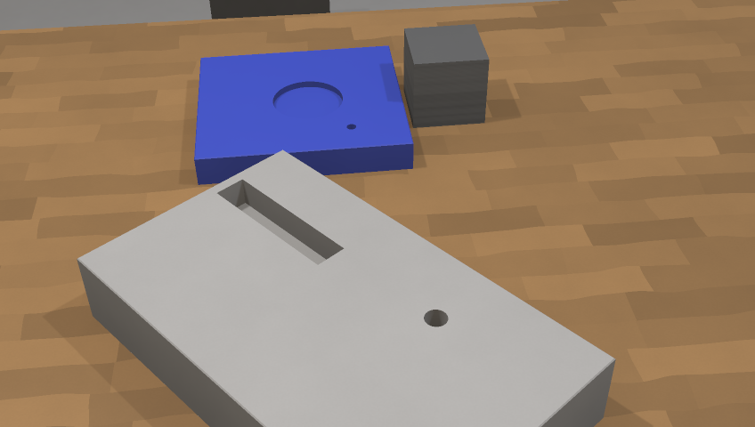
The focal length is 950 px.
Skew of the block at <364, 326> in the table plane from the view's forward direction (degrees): 44
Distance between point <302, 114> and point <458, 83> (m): 0.087
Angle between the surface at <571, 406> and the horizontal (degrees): 89
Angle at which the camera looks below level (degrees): 39
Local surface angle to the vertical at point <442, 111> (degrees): 0
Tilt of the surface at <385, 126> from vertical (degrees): 90
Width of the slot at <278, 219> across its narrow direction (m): 0.015
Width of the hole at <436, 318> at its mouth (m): 0.010
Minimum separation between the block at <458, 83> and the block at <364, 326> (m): 0.095
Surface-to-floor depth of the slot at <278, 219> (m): 0.014
